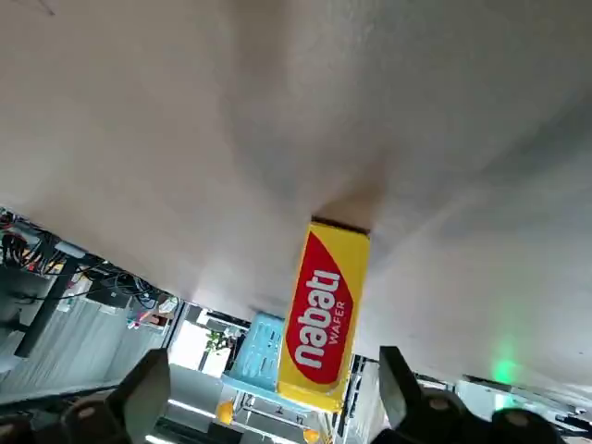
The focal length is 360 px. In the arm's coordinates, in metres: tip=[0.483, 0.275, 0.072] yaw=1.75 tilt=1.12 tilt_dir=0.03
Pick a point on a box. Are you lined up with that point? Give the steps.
Box: at (324, 314)
Going straight down, the gripper lands at: (324, 202)
Gap right in the picture: about 0.016 m
Gap up in the picture: about -0.021 m
Picture right, in the arm's axes = (cos(yaw), sin(yaw)) = (cos(1.75), sin(1.75)) = (-0.178, 0.984)
Picture up, in the arm's axes = (-sin(yaw), cos(yaw)) = (-0.984, -0.178)
Move = gap right * picture right + gap up * picture up = 0.016 * (-0.178, 0.984) + (-0.021) * (-0.984, -0.178) = (0.018, 0.019) m
Goal = tip + move = (0.483, 0.275) + (0.018, 0.019) = (0.501, 0.294) m
Distance to move = sqrt(0.018^2 + 0.019^2) = 0.026 m
Lined up (within 0.02 m)? 0.026 >= 0.02, so no
